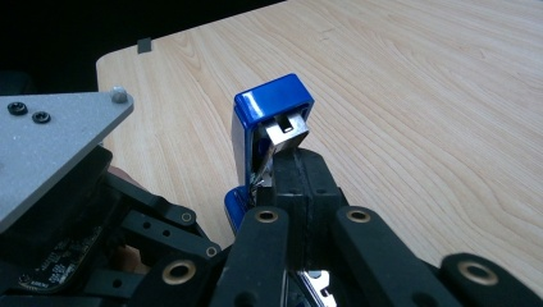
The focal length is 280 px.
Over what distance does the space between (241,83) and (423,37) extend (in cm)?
24.2

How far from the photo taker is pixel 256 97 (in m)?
0.097

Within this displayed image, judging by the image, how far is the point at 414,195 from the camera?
0.202 m

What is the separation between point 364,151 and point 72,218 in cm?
20.5

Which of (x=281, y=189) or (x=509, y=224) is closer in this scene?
(x=281, y=189)

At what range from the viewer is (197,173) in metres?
0.239

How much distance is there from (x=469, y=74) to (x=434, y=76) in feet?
0.114

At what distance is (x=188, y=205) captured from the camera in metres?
0.217

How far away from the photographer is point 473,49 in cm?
32.6

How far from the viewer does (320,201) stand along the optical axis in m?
0.079

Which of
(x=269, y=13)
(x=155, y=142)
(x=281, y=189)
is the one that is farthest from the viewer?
(x=269, y=13)

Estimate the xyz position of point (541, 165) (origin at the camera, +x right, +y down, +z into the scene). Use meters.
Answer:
(0.203, 0.009, 0.208)

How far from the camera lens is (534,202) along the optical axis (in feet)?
0.617

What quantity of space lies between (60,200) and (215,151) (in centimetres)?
16.5

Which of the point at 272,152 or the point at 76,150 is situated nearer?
the point at 76,150

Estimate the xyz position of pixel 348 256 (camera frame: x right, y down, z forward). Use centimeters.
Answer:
(1.7, 2.3, 6.2)

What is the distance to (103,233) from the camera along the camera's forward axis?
0.398ft
